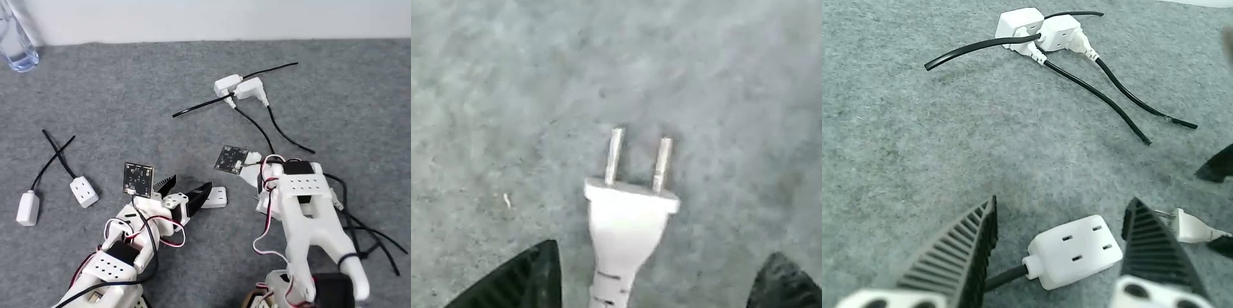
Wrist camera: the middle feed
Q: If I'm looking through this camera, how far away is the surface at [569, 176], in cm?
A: Looks like 14.0 cm.
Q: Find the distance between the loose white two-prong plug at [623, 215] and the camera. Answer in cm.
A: That's 13.4 cm.
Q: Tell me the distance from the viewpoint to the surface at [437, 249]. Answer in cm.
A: Roughly 14.2 cm.
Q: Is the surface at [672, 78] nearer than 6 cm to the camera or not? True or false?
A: false
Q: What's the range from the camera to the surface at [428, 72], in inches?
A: 5.0 in, roughly.
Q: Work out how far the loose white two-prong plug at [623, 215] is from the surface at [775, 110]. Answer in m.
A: About 0.049 m, straight-line.
